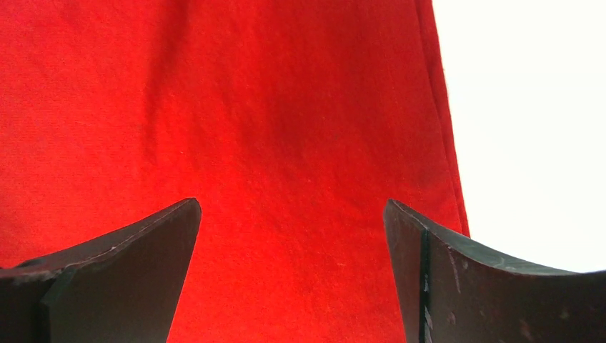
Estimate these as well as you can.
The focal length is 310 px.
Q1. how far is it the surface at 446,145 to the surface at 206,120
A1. 13.4 centimetres

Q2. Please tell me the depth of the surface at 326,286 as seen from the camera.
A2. 20.7 centimetres

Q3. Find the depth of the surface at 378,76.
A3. 15.0 centimetres

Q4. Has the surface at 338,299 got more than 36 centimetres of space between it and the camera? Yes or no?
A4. No

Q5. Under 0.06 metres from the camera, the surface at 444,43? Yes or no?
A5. No

